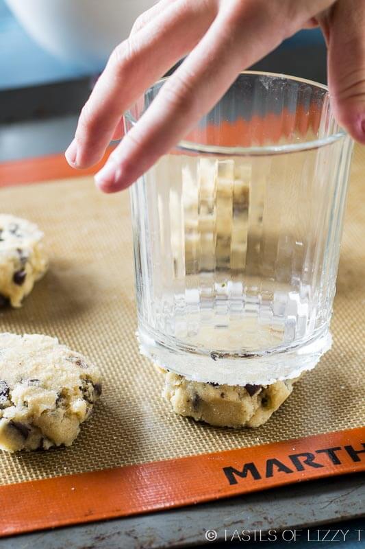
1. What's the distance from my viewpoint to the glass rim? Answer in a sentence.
The distance between the lens and the glass rim is 15.2 in.
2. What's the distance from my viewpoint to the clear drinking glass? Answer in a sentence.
The distance between the lens and the clear drinking glass is 16.9 in.
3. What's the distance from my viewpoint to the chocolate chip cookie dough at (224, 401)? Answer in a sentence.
The distance between the lens and the chocolate chip cookie dough at (224, 401) is 17.3 in.
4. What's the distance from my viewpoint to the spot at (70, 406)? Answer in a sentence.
The distance between the lens and the spot at (70, 406) is 17.2 in.
